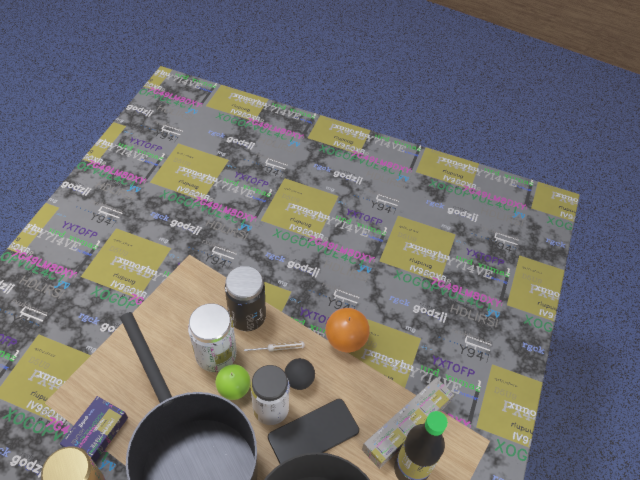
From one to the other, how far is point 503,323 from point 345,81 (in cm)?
176.3

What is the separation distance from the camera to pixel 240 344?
1.24 meters

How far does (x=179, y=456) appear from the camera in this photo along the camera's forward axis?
1.10 m

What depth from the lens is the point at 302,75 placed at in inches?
111.08

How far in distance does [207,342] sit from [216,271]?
0.25 metres

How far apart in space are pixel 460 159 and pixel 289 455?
0.81m

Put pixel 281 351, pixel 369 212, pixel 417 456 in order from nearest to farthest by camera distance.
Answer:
pixel 417 456
pixel 281 351
pixel 369 212

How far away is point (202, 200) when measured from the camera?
144.0 cm

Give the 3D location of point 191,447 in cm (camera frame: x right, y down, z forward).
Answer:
(-22.1, 35.7, 111.5)

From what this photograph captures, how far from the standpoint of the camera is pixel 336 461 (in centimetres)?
102.0

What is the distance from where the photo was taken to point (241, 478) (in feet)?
3.57

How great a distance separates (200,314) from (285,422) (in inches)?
9.67

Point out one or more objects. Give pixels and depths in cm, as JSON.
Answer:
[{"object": "bottle", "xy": [422, 448], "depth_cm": 97.1}, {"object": "phone", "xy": [314, 431], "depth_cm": 113.7}]

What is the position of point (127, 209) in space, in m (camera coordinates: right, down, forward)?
(-0.421, -0.067, 1.415)

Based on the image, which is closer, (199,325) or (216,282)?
(199,325)

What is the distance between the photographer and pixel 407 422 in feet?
3.69

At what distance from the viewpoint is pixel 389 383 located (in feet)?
3.95

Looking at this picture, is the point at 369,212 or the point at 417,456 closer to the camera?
the point at 417,456
